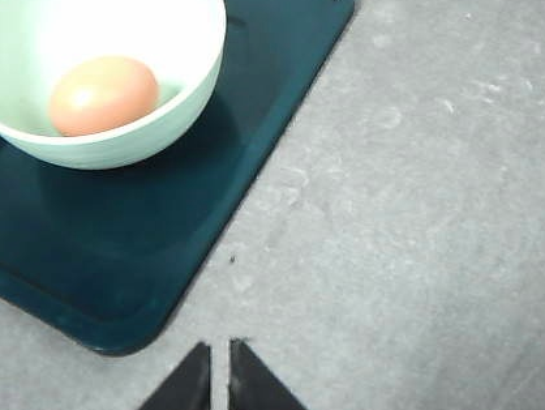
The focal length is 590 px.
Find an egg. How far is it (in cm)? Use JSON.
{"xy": [104, 94], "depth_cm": 30.1}
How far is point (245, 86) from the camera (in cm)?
33.8
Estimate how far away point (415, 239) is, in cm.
28.4
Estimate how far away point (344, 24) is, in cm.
35.2
